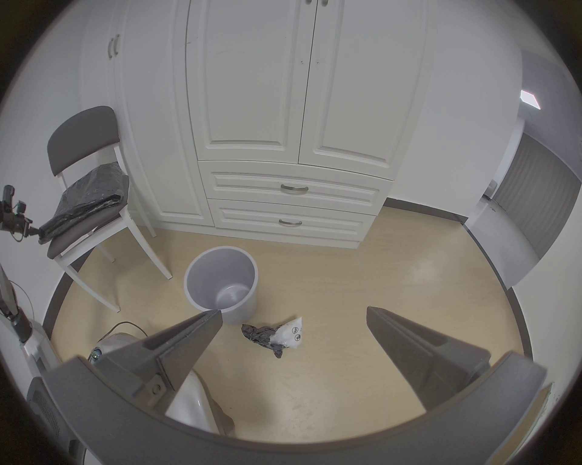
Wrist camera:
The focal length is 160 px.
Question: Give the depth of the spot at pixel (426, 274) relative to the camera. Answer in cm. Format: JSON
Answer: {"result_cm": 77.6}

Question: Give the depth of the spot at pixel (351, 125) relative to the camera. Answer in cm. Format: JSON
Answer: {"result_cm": 43.2}

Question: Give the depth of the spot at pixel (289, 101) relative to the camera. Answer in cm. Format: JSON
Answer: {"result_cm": 39.5}

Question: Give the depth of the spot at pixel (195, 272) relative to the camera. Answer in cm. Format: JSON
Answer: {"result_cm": 46.1}

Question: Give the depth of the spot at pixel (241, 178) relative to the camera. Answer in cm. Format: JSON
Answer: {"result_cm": 59.4}

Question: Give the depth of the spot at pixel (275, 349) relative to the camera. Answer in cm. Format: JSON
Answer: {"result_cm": 45.4}

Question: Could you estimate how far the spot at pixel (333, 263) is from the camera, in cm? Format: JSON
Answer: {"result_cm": 79.9}

